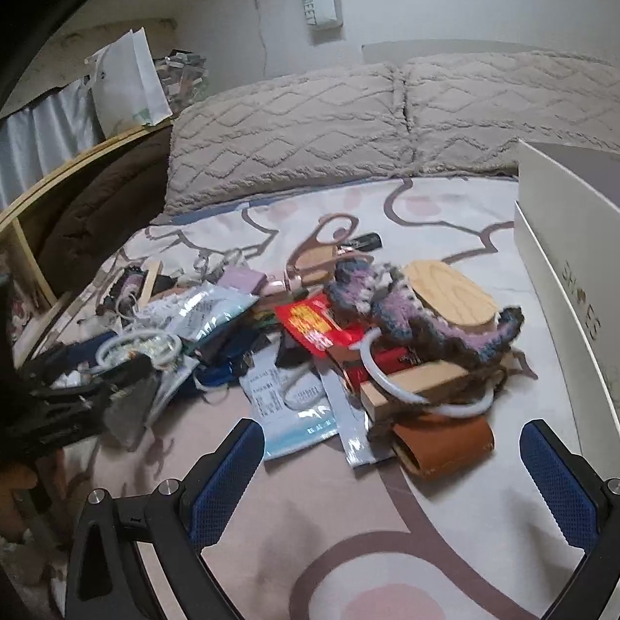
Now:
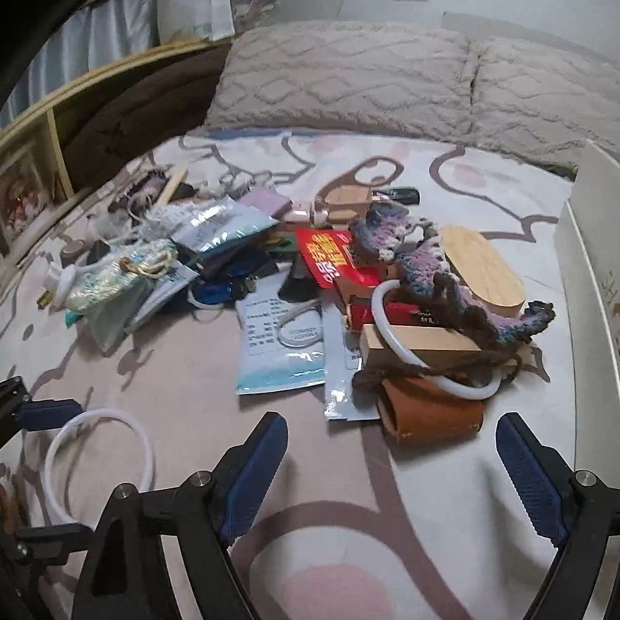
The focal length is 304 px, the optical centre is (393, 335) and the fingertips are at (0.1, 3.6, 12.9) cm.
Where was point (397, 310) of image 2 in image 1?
[386, 360]
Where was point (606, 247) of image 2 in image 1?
[557, 240]
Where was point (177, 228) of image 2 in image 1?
[168, 321]
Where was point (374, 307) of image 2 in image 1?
[365, 359]
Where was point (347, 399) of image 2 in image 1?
[364, 447]
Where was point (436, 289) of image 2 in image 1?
[413, 331]
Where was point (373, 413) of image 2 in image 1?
[390, 453]
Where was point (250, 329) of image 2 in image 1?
[258, 401]
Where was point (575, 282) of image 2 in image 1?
[540, 278]
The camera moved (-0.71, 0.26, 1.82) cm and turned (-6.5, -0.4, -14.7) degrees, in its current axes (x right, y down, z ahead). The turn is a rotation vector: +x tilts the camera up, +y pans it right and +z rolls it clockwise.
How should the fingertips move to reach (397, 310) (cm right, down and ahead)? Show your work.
Same point in image 1: (386, 360)
Lens distortion: too large to triangulate
Estimated depth ≈ 15.3 cm
Right of the camera = (x − centre x) × depth / focal length = (397 − 393) × 15.3 / 304 = 0.2 cm
Down from the camera = (y − centre y) × depth / focal length = (310 − 335) × 15.3 / 304 = -1.3 cm
From the fingertips = (right, down, depth) − fingertips = (0.2, -1.3, 15.3) − (0.1, 3.6, 12.9) = (0.1, -4.9, 2.4) cm
Between the fingers? no
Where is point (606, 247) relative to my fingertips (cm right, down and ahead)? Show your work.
Same point in image 1: (557, 240)
Lens distortion: too large to triangulate
Estimated depth ≈ 15.7 cm
Right of the camera ≈ 13.9 cm
Down from the camera ≈ -5.7 cm
From the fingertips = (right, down, depth) − fingertips = (13.9, -5.7, 15.7) − (0.1, 3.6, 12.9) = (13.8, -9.3, 2.8) cm
Between the fingers? no
